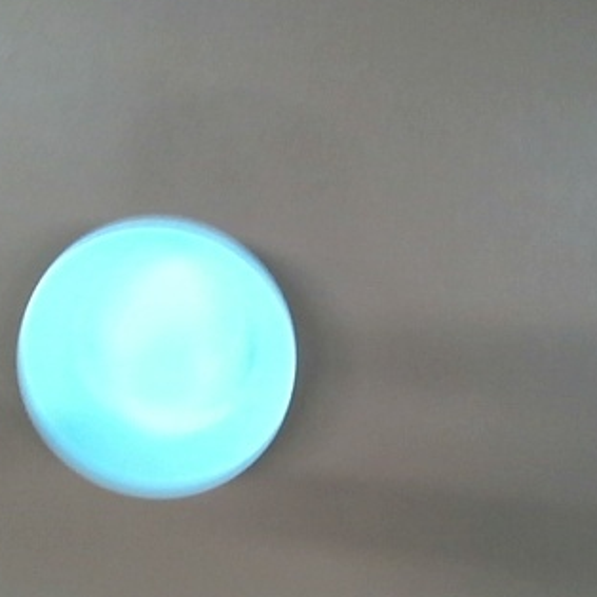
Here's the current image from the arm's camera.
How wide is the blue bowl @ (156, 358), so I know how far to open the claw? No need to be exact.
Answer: roughly 12 centimetres
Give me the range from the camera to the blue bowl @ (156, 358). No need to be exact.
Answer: roughly 34 centimetres
